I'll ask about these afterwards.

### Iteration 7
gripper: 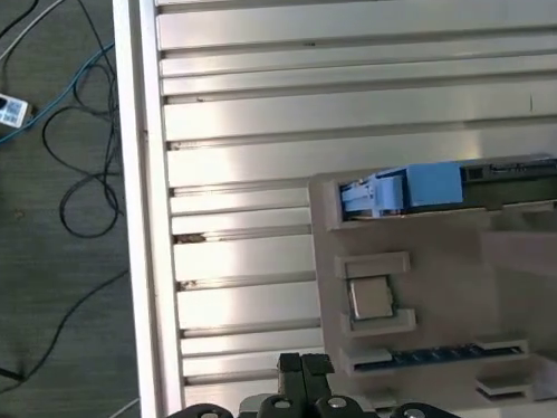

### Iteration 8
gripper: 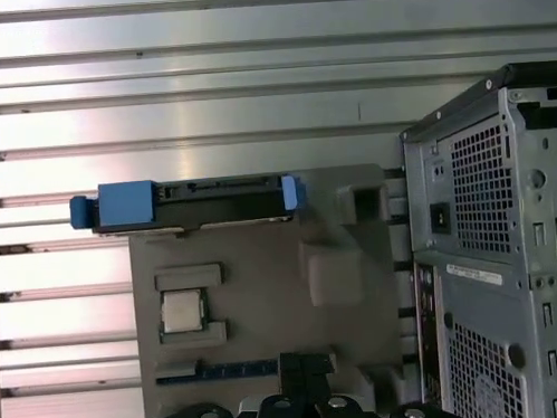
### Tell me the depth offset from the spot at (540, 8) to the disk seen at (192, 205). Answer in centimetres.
around -17.0 cm

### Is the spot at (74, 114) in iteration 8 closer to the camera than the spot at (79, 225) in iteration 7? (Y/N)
Y

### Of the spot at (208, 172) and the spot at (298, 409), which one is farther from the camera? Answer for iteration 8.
the spot at (208, 172)

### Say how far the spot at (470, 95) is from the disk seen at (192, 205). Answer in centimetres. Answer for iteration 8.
around 16.8 cm

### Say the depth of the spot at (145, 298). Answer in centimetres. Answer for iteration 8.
around 36.6 cm

